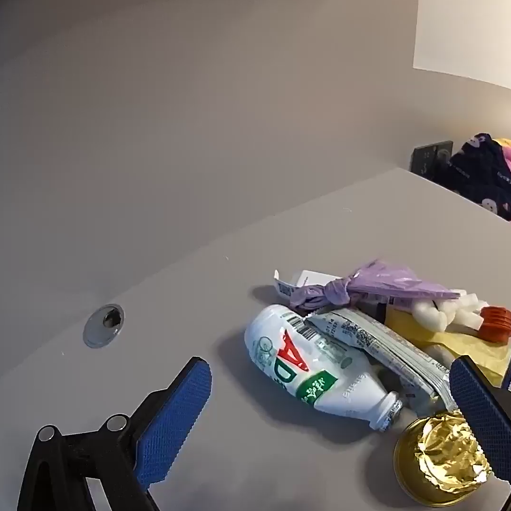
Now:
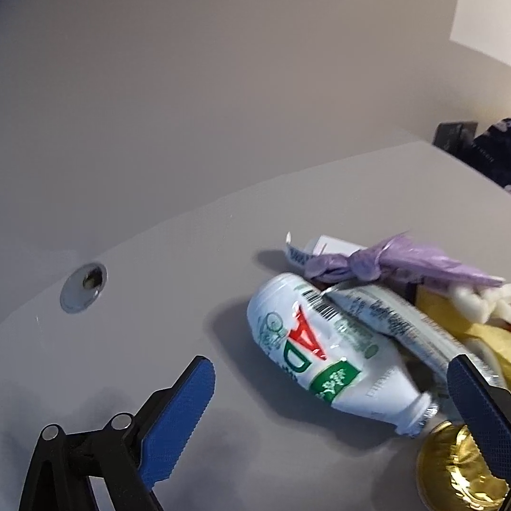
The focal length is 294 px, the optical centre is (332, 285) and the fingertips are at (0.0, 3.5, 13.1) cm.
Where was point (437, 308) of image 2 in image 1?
[403, 322]
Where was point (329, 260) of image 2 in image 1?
[307, 291]
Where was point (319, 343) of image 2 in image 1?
[302, 358]
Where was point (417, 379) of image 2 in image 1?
[386, 382]
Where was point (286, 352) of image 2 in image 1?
[276, 367]
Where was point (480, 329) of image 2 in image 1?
[442, 336]
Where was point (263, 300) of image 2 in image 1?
[256, 327]
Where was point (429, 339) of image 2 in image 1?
[390, 348]
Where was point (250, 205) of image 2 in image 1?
[244, 246]
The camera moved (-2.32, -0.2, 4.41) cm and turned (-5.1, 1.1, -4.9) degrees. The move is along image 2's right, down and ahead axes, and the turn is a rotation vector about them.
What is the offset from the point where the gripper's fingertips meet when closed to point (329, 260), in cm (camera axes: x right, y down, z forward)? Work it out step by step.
Match in image 1: (307, 291)
Lens distortion: small
Corrected for the turn = (307, 291) rotated by (5.1, -1.1, 4.9) degrees = (302, 262)
Parallax in x = 302 - 329 = -27 px
Pixels from centre = 302 - 332 = -30 px
Depth = (focal length * move right - pixels from centre * move ahead) / parallax = (294 * (-2.32) - (-30) * 4.41) / (-27) = (-682.08 - (-132.3)) / (-27) = -549.78 / (-27) = 20.4 cm
Right of the camera = (x - centre x) * depth / focal length = (329 - 332) * 20.4 / 294 = -0.2 cm
Down from the camera = (y - centre y) * depth / focal length = (260 - 285) * 20.4 / 294 = -1.7 cm
From the fingertips = (right, down, depth) - fingertips = (-0.2, -1.7, 20.4) - (0.0, 3.5, 13.1) = (-0.2, -5.2, 7.3) cm
Between the fingers? no
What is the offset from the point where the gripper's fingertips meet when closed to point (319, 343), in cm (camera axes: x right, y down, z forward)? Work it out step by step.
Match in image 1: (302, 358)
Lens distortion: small
Corrected for the turn = (302, 358) rotated by (5.1, -1.1, 4.9) degrees = (292, 328)
Parallax in x = 292 - 319 = -27 px
Pixels from centre = 292 - 332 = -40 px
Depth = (focal length * move right - pixels from centre * move ahead) / parallax = (294 * (-2.32) - (-40) * 4.41) / (-27) = (-682.08 - (-176.4)) / (-27) = -505.68 / (-27) = 18.7 cm
Right of the camera = (x - centre x) * depth / focal length = (319 - 332) * 18.7 / 294 = -0.8 cm
Down from the camera = (y - centre y) * depth / focal length = (343 - 285) * 18.7 / 294 = 3.7 cm
From the fingertips = (right, down, depth) - fingertips = (-0.8, 3.7, 18.7) - (0.0, 3.5, 13.1) = (-0.8, 0.2, 5.6) cm
Between the fingers? no
